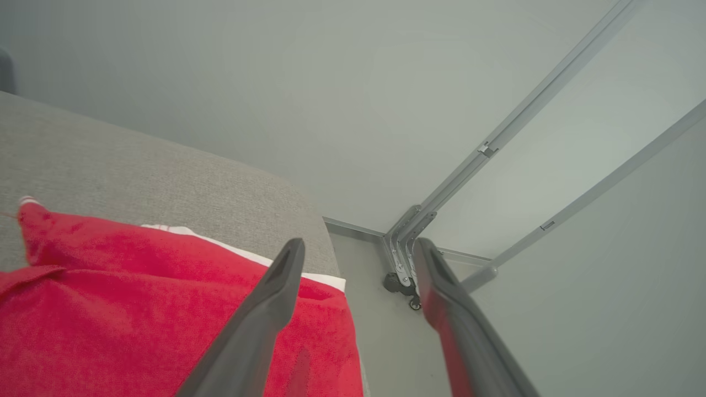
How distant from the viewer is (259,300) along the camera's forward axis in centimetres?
7.4

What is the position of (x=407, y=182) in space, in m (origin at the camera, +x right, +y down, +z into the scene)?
(0.156, -0.103, 0.759)

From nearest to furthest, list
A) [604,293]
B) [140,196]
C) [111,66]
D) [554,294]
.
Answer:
[140,196] < [111,66] < [604,293] < [554,294]

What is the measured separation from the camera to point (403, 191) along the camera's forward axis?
778mm

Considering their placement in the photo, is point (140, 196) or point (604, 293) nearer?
point (140, 196)

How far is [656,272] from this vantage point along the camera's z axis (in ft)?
1.482

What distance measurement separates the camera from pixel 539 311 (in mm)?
587

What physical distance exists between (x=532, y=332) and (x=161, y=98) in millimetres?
884

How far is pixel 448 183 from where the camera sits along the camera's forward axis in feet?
2.547

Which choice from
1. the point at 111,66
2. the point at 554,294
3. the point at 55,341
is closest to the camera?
the point at 55,341

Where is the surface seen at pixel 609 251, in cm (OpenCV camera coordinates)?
(50.5, 6.3, 51.5)

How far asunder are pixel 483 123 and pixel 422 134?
15.6 cm

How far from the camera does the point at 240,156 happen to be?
0.611m

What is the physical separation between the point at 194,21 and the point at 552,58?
70.9 cm

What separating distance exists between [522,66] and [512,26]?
0.093 metres

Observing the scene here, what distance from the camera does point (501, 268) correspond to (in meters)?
0.681

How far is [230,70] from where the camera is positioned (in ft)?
1.602

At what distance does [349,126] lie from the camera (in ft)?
2.002

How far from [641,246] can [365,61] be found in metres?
0.624

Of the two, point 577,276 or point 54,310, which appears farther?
point 577,276

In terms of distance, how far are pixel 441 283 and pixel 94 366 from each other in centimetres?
13.9

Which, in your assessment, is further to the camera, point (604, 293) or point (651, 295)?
point (604, 293)

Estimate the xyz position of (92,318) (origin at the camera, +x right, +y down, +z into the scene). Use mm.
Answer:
(-109, 42, 111)
